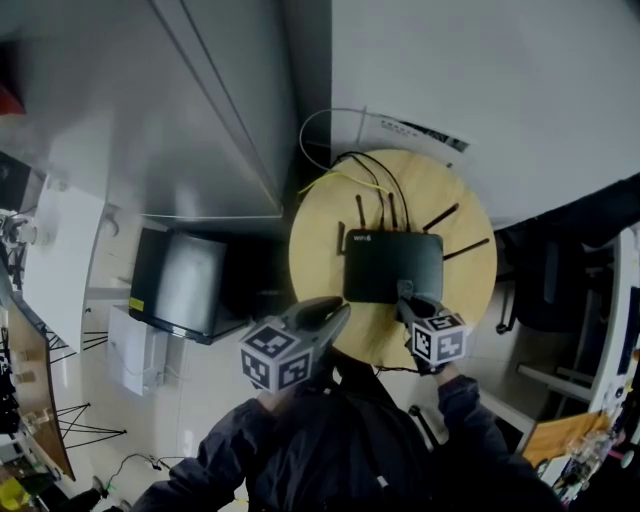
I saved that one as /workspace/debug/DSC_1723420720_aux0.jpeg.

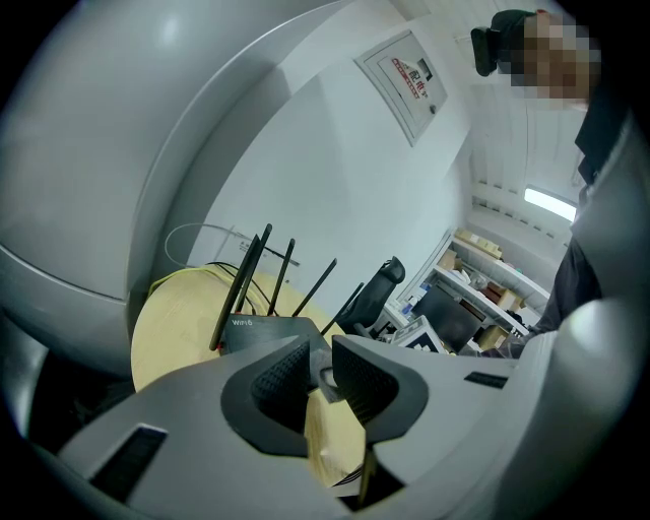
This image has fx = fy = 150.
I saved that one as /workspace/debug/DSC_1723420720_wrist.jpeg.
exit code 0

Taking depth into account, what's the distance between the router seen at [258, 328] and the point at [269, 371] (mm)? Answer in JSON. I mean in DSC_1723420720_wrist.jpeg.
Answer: {"answer_mm": 256}
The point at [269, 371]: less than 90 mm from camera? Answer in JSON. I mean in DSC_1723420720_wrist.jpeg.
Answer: {"answer": true}
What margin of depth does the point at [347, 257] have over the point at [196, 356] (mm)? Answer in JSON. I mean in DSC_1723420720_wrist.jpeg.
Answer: {"answer_mm": 627}
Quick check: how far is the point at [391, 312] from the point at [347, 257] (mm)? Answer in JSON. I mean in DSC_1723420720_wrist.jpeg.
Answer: {"answer_mm": 1203}
